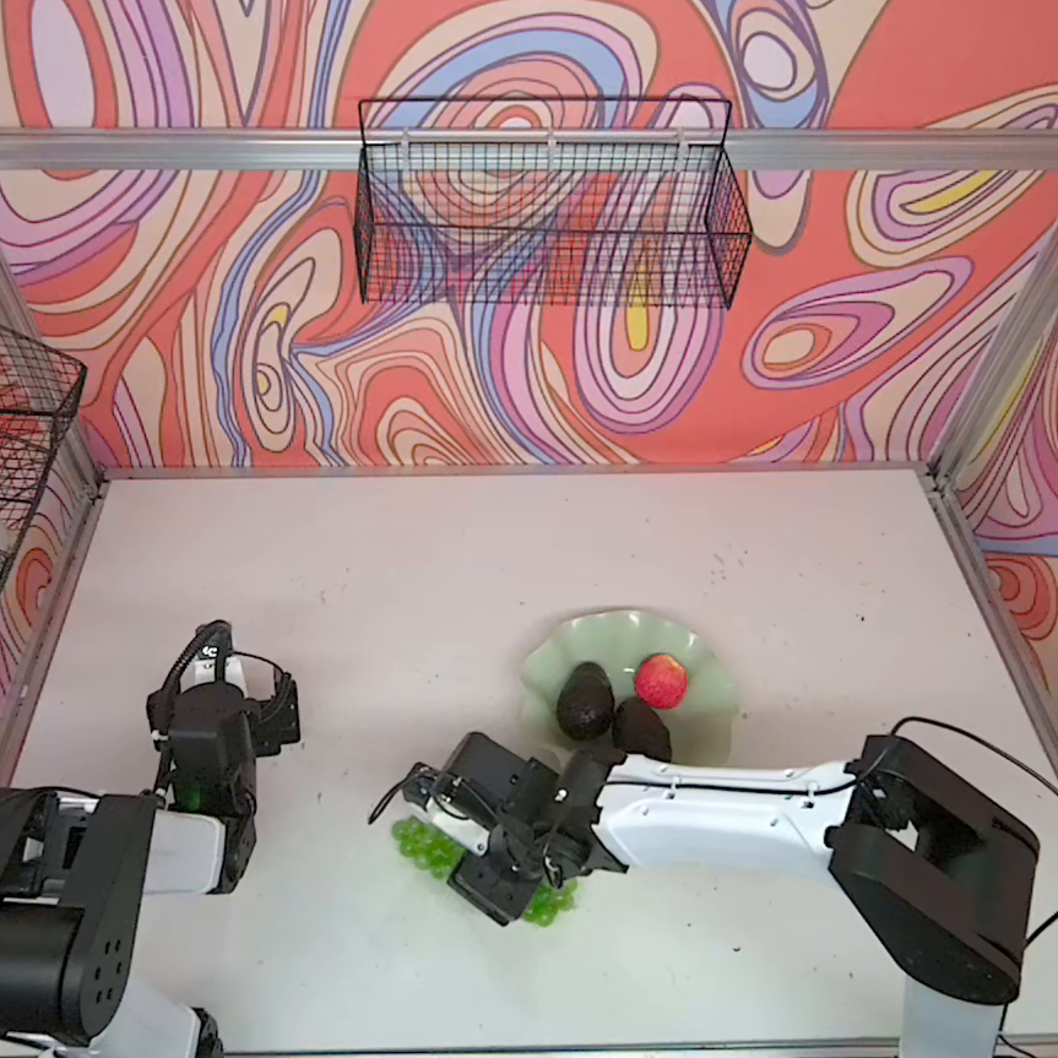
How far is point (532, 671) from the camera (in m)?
0.981
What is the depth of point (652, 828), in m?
0.587
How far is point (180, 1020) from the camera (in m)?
0.647
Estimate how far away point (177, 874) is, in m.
0.623
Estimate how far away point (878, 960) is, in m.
0.836
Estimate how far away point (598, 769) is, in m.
0.648
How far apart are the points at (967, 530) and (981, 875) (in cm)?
87.6
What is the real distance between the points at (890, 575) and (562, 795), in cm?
68.8
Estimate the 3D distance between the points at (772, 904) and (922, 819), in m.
0.377
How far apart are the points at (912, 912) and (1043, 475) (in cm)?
81.8
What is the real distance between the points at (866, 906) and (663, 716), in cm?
49.4
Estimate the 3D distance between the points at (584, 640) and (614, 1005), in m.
0.367
